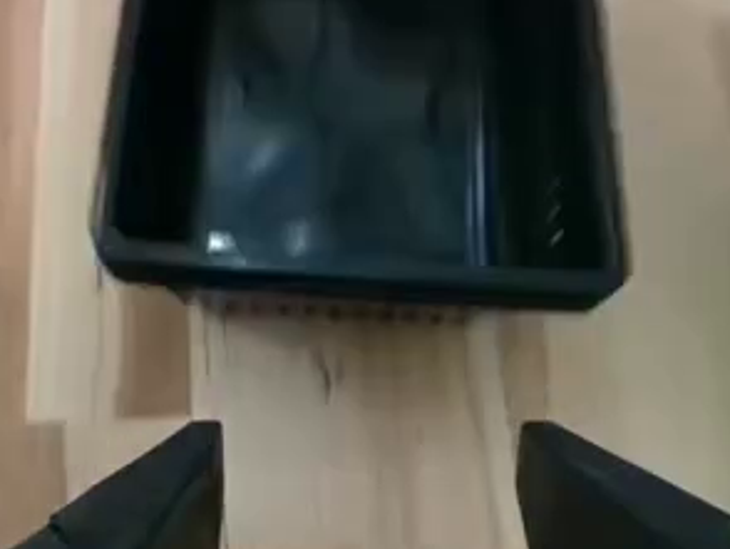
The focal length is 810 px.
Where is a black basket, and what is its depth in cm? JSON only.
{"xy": [358, 150], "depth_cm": 26.0}
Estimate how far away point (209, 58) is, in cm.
26.7
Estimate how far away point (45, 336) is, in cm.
23.4
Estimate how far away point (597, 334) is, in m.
0.253
